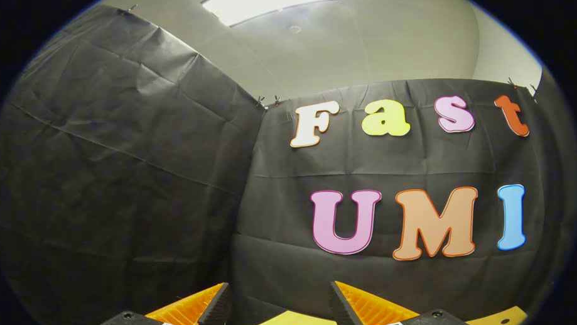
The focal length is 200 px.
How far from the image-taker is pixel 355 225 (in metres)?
0.718

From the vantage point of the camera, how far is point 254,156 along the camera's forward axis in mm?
1241

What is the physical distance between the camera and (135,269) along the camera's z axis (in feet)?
1.342

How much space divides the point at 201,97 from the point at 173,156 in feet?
1.297

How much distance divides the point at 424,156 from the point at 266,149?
88.5 cm

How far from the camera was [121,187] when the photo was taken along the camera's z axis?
46.9cm

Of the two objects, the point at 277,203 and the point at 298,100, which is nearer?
the point at 277,203

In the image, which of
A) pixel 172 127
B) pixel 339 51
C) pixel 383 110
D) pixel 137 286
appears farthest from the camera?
pixel 339 51

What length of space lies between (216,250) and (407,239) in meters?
0.809

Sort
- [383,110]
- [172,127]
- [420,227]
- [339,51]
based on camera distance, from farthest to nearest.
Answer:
[339,51] → [383,110] → [172,127] → [420,227]

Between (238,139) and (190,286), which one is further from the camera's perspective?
(238,139)

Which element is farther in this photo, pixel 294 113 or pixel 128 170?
pixel 294 113

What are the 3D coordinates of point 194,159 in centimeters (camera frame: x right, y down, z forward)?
(-40.7, -2.5, 79.7)

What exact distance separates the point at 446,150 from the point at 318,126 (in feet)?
2.235

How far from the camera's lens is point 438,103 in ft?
2.312

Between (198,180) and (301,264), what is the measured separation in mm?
602

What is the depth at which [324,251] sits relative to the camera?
719 millimetres

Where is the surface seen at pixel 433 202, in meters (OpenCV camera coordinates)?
(0.538, 0.144, 0.580)

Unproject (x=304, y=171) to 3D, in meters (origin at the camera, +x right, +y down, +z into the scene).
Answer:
(0.081, 0.052, 0.984)

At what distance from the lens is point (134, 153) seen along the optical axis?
540 millimetres

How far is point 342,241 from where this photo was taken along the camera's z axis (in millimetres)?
716

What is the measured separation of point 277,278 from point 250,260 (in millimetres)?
183

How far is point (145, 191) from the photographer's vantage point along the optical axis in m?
0.552
